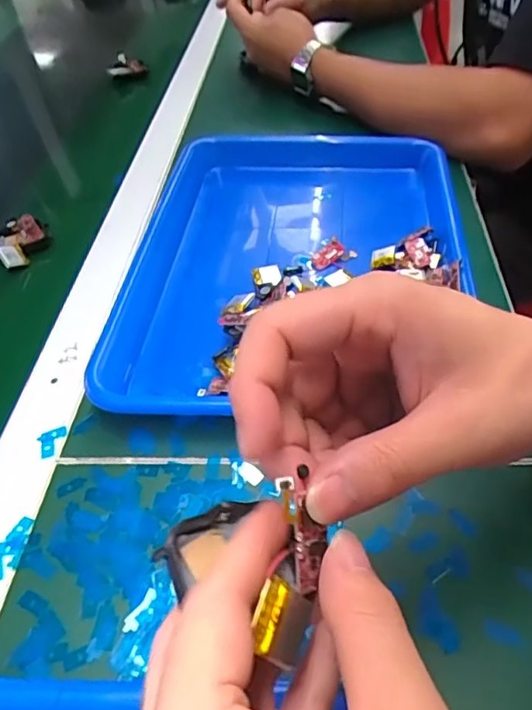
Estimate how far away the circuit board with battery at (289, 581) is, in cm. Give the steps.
Edges: (306, 468), (268, 663)
Physical size ≈ 5.9 cm
Apparent size = √((306 - 268)² + (663 - 468)²) = 199 px
Focal length ≈ 530 px
Distance from the camera = focal length · physical size / apparent size = 530 · 5.9 / 199 = 15.7 cm
